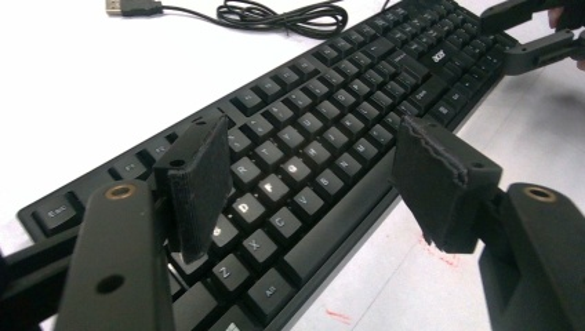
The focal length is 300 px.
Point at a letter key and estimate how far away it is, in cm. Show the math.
Pixel: (276, 186)
Opposite edges: (263, 181), (282, 199)
Span in the image = √((282 − 263)² + (199 − 181)²) = 26 px
Actual span ≈ 1.5 cm
Distance from the camera = focal length × actual span / span in the image = 300 × 1.5 / 26 = 17.3 cm
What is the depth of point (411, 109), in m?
0.227
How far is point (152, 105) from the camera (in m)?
0.215
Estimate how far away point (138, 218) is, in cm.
6.6
